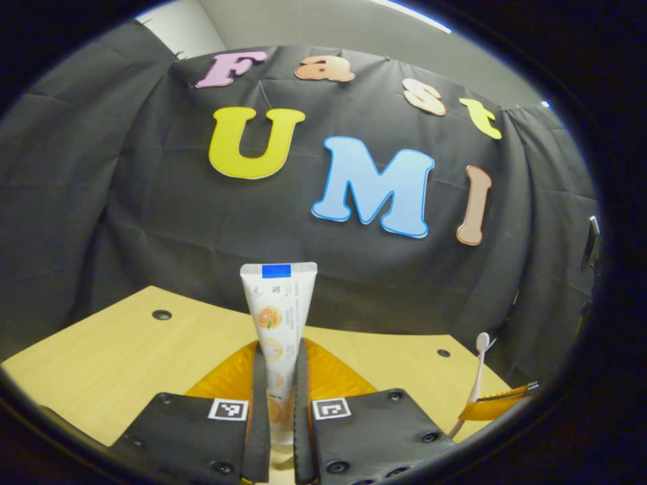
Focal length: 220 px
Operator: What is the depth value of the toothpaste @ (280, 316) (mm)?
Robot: 95 millimetres
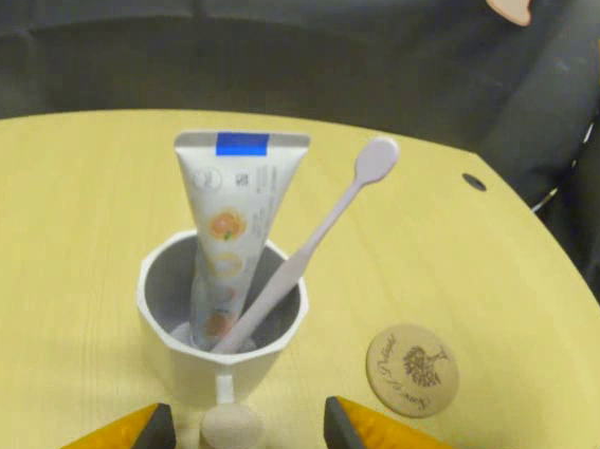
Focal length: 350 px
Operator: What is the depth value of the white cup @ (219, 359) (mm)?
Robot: 132 millimetres
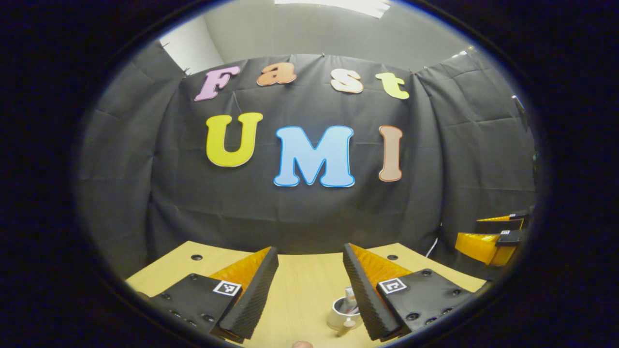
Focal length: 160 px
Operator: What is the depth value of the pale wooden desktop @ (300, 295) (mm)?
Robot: 339 millimetres
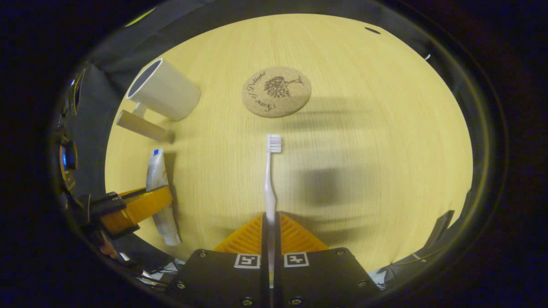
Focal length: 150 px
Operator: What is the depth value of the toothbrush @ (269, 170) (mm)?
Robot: 134 millimetres
